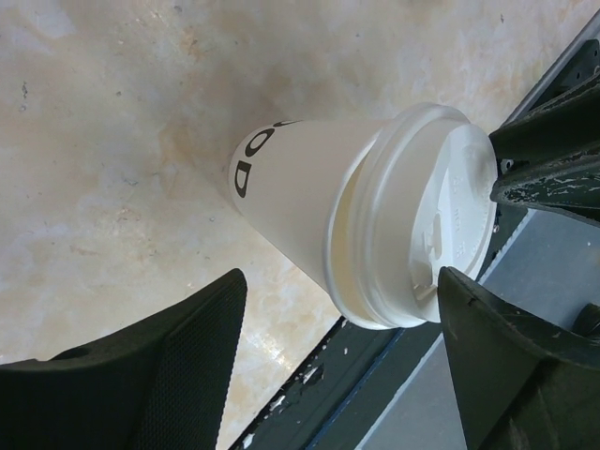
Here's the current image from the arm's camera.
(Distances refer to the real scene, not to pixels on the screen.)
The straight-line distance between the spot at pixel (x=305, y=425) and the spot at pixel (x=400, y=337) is 11 centimetres.
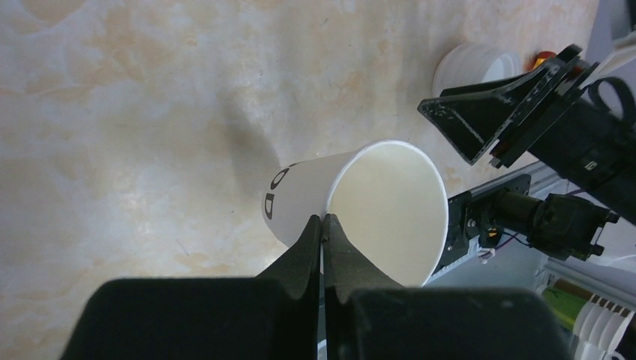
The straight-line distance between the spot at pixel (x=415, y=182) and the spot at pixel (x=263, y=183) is 15 centimetres.
